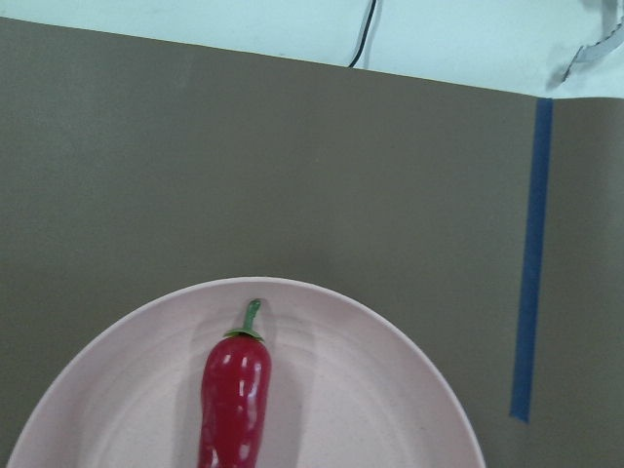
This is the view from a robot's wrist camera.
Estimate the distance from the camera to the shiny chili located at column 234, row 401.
The shiny chili located at column 234, row 401 has a depth from the camera of 21.1 centimetres.
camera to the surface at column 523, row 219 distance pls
The distance from the camera to the surface at column 523, row 219 is 26.7 centimetres.
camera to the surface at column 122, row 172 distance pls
Along the camera's viewing axis, the surface at column 122, row 172 is 28.2 centimetres out.
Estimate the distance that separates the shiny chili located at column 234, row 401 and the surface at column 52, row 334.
The actual distance between the shiny chili located at column 234, row 401 and the surface at column 52, row 334 is close to 12.1 centimetres.
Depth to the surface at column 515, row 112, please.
The distance between the lens and the surface at column 515, row 112 is 28.6 centimetres.
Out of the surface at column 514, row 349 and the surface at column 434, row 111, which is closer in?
In the comparison between the surface at column 514, row 349 and the surface at column 434, row 111, the closer to the camera is the surface at column 514, row 349.
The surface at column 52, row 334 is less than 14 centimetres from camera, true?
no
